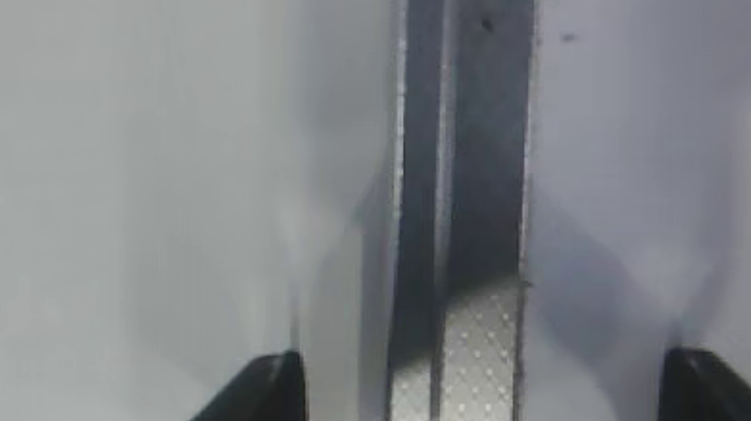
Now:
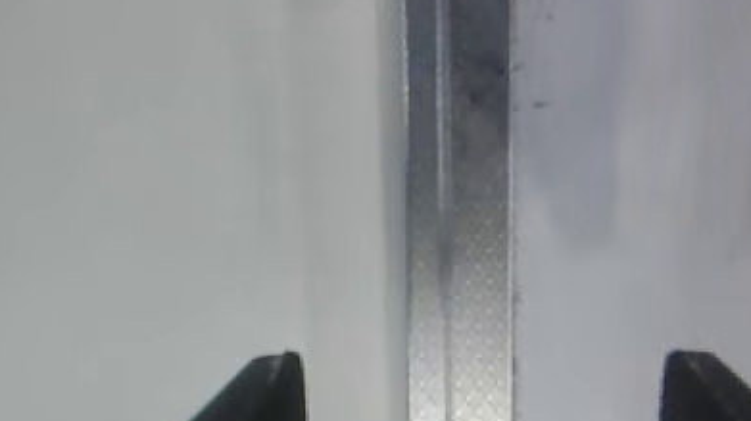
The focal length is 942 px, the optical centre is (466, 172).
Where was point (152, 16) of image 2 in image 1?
out of view
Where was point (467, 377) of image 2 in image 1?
[461, 381]
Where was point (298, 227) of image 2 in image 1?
[259, 179]
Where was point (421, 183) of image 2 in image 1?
[416, 130]
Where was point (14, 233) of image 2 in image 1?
out of view
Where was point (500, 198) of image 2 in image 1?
[513, 155]
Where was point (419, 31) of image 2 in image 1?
out of view
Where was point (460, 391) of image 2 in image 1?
[450, 398]
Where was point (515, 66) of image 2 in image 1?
out of view
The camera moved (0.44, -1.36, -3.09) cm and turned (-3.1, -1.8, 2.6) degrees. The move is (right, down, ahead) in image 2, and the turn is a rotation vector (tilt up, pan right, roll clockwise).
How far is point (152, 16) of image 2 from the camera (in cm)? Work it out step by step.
In image 1: out of view, so can't triangulate
Depth ≈ 14.5 cm
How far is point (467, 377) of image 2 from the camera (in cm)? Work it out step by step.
In image 1: (461, 381)
Lens distortion: small
With the camera's turn undone = (461, 381) rotated by (3.1, 1.8, -2.6) degrees = (499, 328)
Shift in y = 328 - 377 = -49 px
Pixels from centre = 328 - 172 = 156 px
Depth = (focal length * move down - pixels from centre * move ahead) / shift = (942 * (-1.36) - 156 * (-3.09)) / (-49) = (-1281.12 - (-482.04)) / (-49) = -799.08 / (-49) = 16.3 cm
